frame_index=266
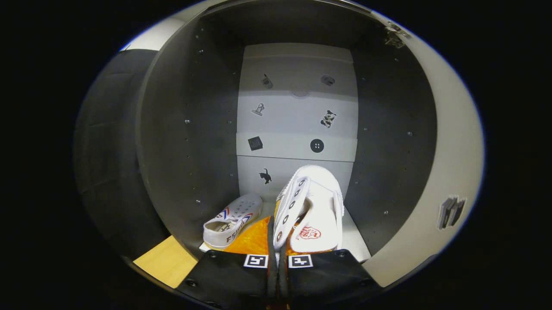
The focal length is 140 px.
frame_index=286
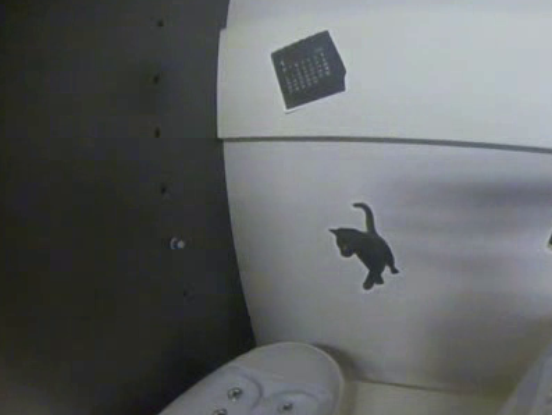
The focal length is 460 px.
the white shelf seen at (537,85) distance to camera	0.177 metres
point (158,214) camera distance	0.231 metres
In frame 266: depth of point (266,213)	0.358 metres
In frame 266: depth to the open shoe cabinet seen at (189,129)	0.202 metres
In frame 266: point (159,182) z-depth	0.141 metres
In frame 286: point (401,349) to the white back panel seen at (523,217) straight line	0.114 metres
